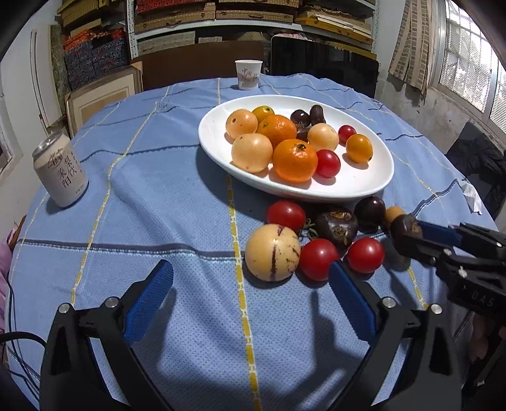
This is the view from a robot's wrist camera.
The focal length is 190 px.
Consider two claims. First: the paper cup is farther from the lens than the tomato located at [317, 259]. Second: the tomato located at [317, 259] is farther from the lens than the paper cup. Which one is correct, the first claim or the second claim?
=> The first claim.
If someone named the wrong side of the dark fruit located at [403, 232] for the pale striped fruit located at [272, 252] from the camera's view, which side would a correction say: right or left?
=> Left.
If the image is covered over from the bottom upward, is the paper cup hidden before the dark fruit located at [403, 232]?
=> No.
